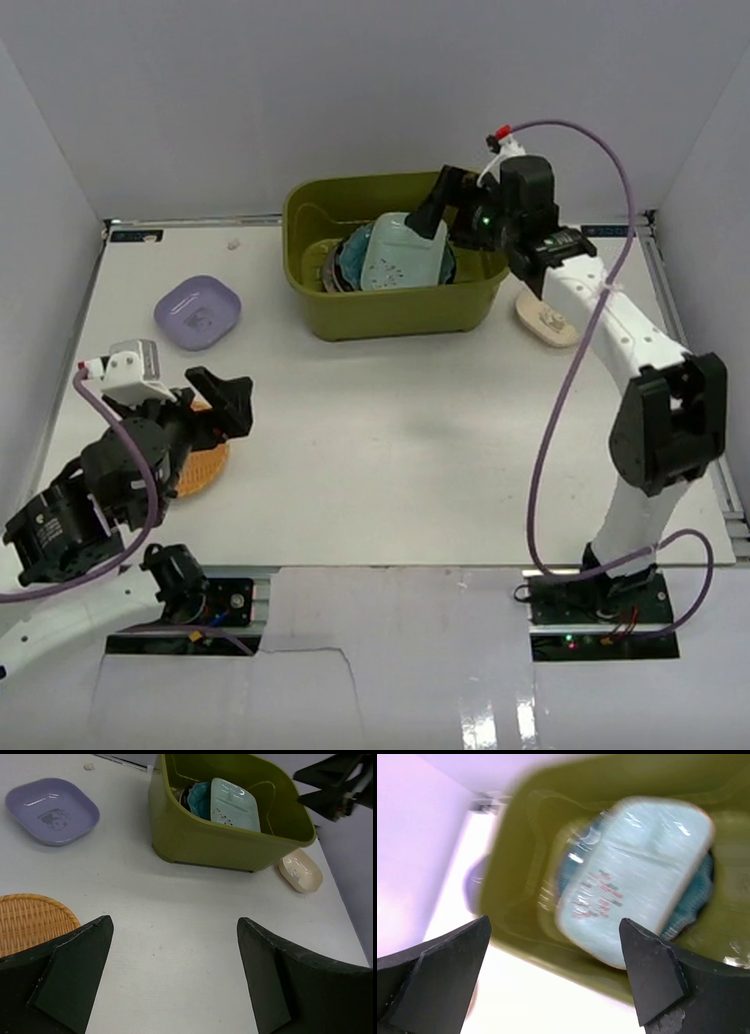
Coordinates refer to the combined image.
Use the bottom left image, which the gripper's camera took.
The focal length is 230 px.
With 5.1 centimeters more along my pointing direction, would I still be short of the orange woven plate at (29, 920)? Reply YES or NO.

YES

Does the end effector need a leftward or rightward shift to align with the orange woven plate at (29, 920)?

The orange woven plate at (29, 920)? left.

